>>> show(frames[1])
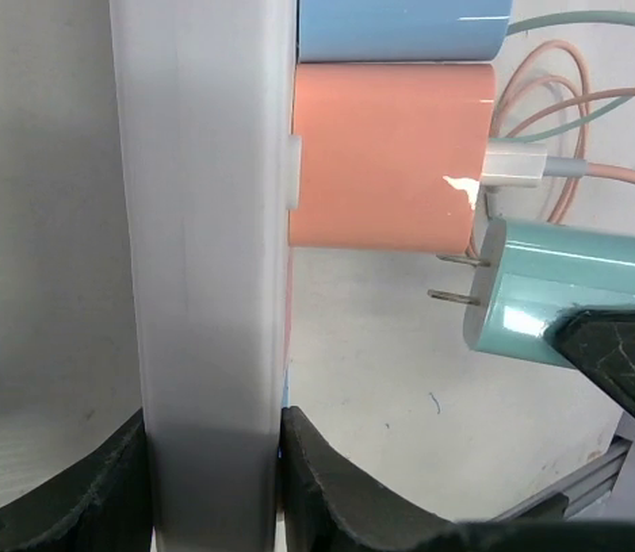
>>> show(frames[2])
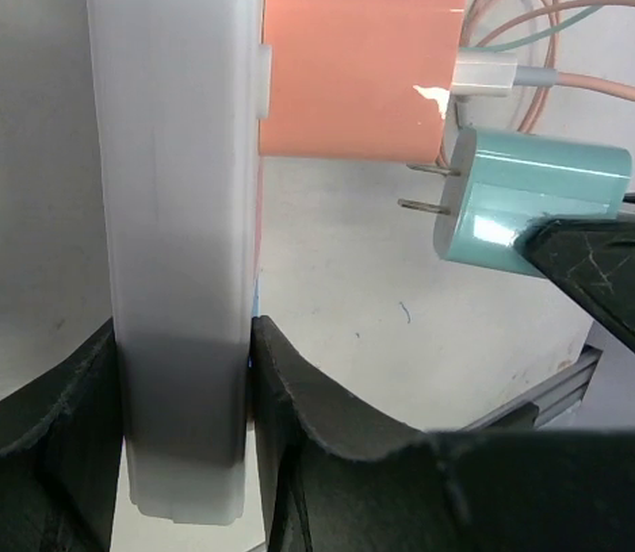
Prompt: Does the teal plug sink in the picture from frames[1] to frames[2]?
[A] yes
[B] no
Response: B

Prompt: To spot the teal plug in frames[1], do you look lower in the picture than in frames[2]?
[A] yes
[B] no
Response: A

